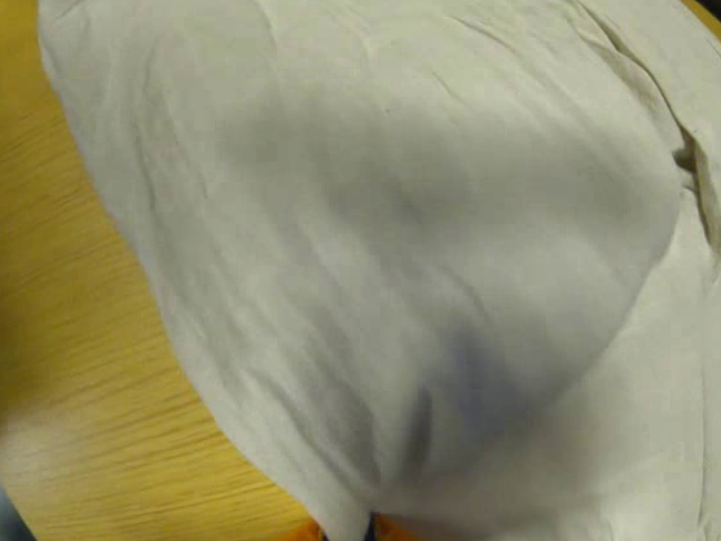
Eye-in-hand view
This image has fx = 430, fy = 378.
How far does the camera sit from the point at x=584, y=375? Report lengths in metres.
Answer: 0.124 m.
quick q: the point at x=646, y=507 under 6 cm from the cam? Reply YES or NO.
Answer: NO.
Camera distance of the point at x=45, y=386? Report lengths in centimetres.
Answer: 11.5 cm.
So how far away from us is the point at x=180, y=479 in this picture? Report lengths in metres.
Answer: 0.115 m.
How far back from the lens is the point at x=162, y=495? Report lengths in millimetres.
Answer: 114 mm.
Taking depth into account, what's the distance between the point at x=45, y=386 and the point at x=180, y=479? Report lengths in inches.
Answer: 2.6 in.
